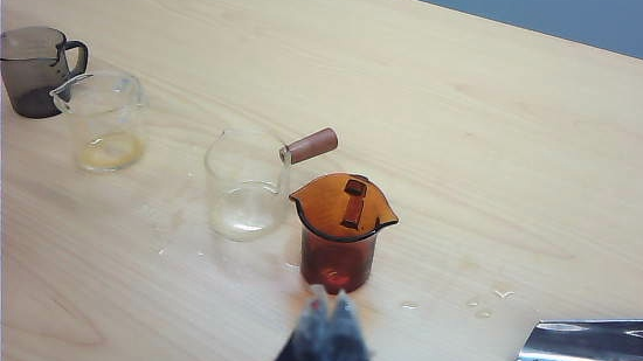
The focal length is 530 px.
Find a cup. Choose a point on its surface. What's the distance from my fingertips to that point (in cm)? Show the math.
Where the fingertips would meet: pixel (331, 309), depth ≈ 9.6 cm
Cup: pixel (35, 62), depth ≈ 43.8 cm
Forward = object depth − fingertip depth = 43.8 − 9.6 = 34.2 cm
Right of the fingertips ≈ -27.4 cm
Down from the fingertips ≈ -7.0 cm
Distance = √(forward² + right² + down²) = √(34.2² + (-27.4)² + (-7.0)²) = 44.4 cm
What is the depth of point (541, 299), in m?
0.375
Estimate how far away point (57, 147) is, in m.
0.440
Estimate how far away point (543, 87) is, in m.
0.611
